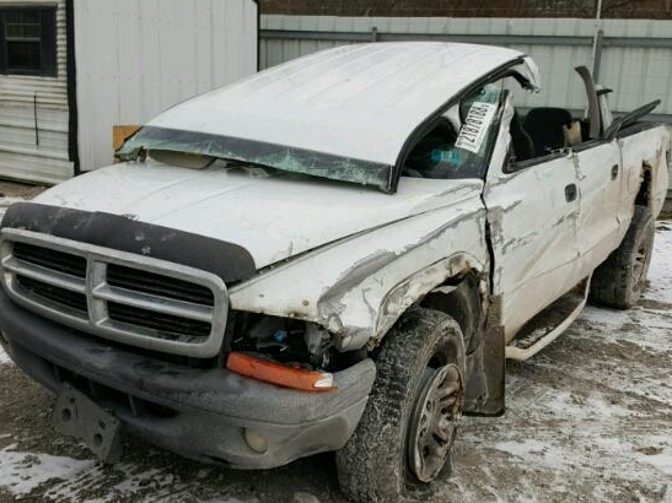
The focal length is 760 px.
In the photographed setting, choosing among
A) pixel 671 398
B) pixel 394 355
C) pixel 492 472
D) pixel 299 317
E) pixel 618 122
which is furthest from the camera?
pixel 618 122

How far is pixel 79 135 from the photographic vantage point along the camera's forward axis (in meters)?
10.7

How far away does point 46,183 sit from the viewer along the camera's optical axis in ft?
36.2

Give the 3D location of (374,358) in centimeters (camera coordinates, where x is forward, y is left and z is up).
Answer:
(284, -14, -40)

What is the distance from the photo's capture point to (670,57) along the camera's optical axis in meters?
10.3

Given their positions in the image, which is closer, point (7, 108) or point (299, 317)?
point (299, 317)

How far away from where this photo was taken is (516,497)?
3201 millimetres

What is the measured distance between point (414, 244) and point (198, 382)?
945mm

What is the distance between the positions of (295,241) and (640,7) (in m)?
14.0

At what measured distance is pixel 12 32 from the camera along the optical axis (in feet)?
35.7

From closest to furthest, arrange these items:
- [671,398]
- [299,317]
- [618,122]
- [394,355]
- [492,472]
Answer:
[299,317] → [394,355] → [492,472] → [671,398] → [618,122]

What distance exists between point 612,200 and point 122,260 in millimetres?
3636

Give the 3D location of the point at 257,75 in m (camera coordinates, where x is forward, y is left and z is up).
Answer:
(4.31, 0.45, 1.00)

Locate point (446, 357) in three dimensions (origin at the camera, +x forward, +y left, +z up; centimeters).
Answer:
(317, -46, -44)

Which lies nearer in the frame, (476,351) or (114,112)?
(476,351)

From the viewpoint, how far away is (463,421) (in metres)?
3.93

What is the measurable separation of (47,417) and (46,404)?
147 millimetres

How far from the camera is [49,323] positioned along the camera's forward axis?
2904 mm

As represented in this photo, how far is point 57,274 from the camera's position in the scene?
2.79 metres

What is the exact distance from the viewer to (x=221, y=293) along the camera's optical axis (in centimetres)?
239

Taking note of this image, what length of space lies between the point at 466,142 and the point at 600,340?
2.48 meters

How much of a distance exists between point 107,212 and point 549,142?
3514 millimetres

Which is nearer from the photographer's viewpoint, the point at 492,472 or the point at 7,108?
the point at 492,472
